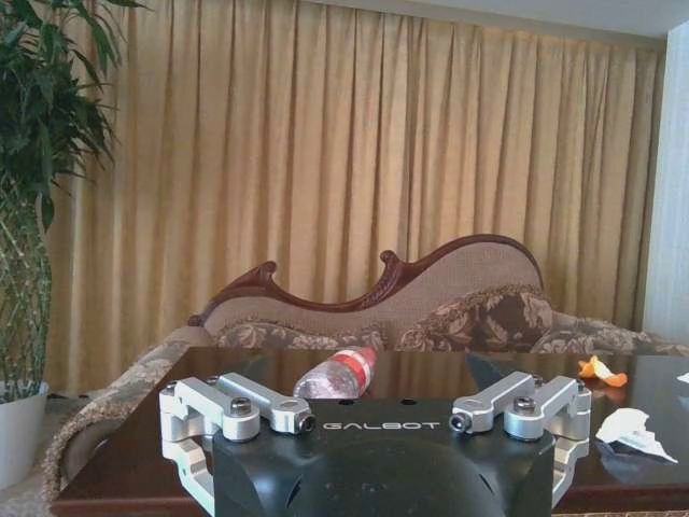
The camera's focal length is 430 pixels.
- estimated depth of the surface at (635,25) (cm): 234.5
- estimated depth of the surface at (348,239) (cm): 253.8
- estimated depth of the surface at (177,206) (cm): 238.1
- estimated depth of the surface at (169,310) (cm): 242.9
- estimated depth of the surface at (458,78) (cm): 260.6
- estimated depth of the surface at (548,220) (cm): 273.0
